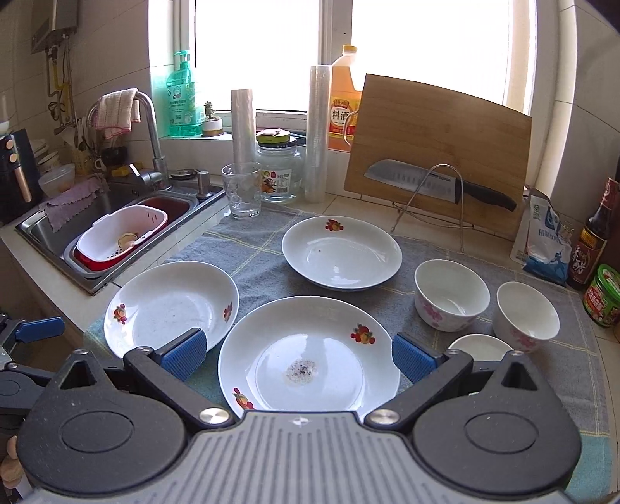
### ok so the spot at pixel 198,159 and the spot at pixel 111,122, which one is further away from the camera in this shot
The spot at pixel 198,159

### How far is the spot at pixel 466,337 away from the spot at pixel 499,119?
43.7 cm

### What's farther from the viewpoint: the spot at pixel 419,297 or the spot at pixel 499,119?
The spot at pixel 499,119

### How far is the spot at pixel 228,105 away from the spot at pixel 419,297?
81.9 cm

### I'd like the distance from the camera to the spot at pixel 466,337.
26.6 cm

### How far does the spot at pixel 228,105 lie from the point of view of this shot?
80.5 cm

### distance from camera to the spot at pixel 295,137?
65.1 cm

